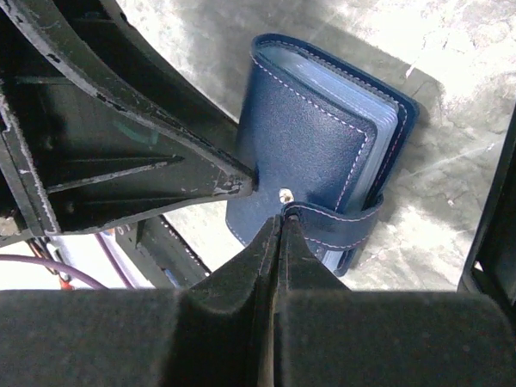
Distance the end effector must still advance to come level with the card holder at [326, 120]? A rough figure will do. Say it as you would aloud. twenty millimetres
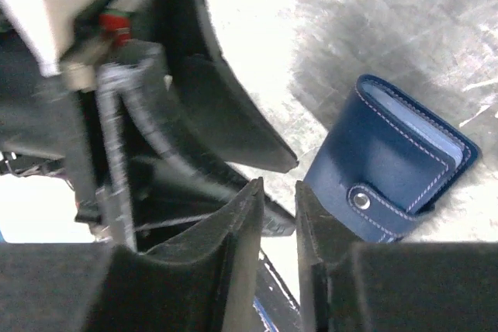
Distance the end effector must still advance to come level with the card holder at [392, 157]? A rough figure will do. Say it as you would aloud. twenty-six millimetres
